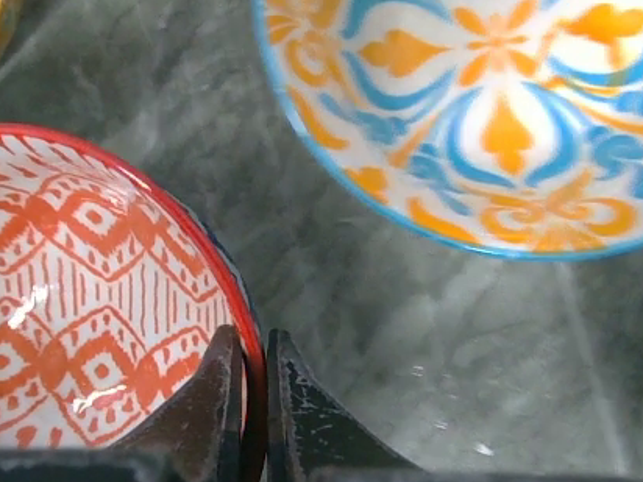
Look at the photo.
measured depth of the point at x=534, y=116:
0.18m
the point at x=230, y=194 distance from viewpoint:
0.19m
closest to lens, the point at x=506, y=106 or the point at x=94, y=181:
the point at x=94, y=181
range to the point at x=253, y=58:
0.19m
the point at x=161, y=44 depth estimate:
0.19m
